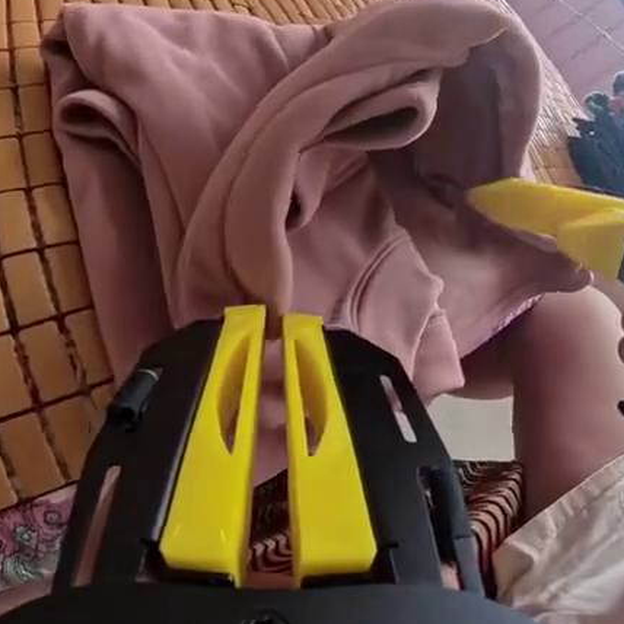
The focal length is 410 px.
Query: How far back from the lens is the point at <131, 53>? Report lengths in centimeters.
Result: Depth: 20.6 cm.
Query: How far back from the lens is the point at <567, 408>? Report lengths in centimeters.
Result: Depth: 42.9 cm.
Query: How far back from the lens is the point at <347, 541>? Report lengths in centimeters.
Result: Depth: 6.4 cm.
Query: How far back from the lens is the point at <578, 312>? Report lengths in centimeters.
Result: Depth: 52.0 cm.
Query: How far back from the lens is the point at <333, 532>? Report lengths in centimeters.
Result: Depth: 6.5 cm.
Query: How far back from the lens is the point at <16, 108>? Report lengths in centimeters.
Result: Depth: 21.4 cm.
